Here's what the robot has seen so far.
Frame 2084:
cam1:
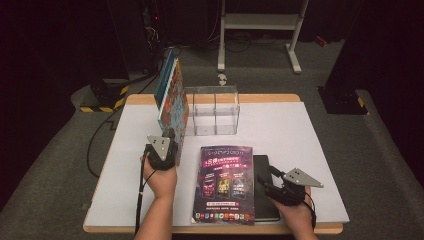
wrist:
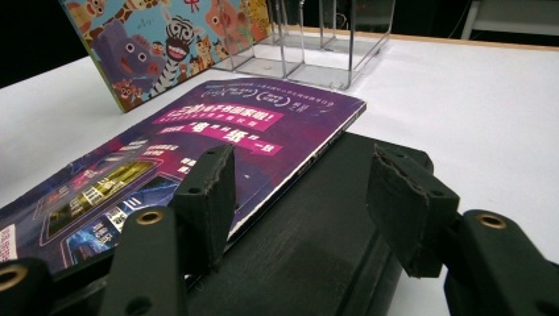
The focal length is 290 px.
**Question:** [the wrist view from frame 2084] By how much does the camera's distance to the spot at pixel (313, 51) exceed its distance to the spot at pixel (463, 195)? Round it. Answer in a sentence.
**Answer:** From the camera, the spot at pixel (313, 51) is more distant than the spot at pixel (463, 195) by 0.21 metres.

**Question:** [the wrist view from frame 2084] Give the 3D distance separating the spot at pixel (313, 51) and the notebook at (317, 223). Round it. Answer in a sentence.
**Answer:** The straight-line distance between the spot at pixel (313, 51) and the notebook at (317, 223) is 0.32 metres.

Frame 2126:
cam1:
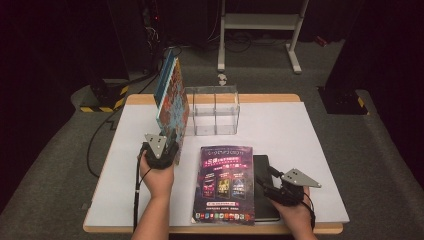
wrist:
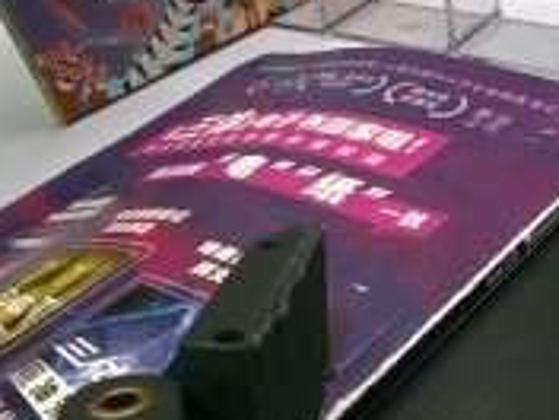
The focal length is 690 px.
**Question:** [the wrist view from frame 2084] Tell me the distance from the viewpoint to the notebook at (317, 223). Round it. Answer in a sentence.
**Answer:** The notebook at (317, 223) appears at a camera distance of 0.14 metres.

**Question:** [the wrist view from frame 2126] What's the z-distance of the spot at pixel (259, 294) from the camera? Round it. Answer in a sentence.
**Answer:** The z-distance from the camera to the spot at pixel (259, 294) is 0.08 metres.

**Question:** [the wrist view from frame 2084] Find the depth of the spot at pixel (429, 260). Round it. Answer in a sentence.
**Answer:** Along the camera's viewing axis, the spot at pixel (429, 260) is 0.07 metres out.

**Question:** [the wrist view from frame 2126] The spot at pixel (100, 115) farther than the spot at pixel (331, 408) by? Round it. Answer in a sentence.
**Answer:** Subtracting the depth of the spot at pixel (331, 408) from that of the spot at pixel (100, 115) gives 0.23 metres.

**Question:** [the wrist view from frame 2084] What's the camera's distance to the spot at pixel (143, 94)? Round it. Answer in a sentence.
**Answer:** The distance between the lens and the spot at pixel (143, 94) is 0.34 metres.

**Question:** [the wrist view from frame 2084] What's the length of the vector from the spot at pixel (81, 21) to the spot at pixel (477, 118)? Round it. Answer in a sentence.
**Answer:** The distance separating the spot at pixel (81, 21) and the spot at pixel (477, 118) is roughly 0.37 metres.

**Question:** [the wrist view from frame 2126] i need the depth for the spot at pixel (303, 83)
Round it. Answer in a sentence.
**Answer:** The camera is separated from the spot at pixel (303, 83) by 0.25 metres.

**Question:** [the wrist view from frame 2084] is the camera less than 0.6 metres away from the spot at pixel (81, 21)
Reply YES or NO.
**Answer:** YES

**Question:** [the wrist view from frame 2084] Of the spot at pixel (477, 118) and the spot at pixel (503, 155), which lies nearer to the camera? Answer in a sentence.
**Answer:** Looking at the spot at pixel (477, 118) and the spot at pixel (503, 155), what sits nearer the lens is the spot at pixel (503, 155).

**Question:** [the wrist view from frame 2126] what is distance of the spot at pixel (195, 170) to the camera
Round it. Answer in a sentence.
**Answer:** The spot at pixel (195, 170) sits 0.22 metres from the camera.

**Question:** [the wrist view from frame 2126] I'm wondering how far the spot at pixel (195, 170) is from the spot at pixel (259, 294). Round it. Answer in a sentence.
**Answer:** The actual distance between the spot at pixel (259, 294) and the spot at pixel (195, 170) is close to 0.14 metres.

